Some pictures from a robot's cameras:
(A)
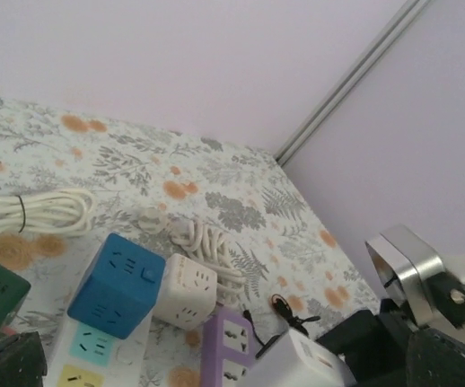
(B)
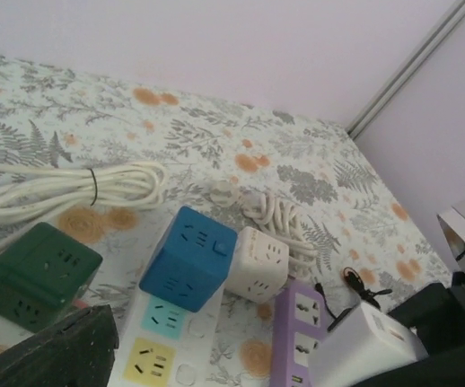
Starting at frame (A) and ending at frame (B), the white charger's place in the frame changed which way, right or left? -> right
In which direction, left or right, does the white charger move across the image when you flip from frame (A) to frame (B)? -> right
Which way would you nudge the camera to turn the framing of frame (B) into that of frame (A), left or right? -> right
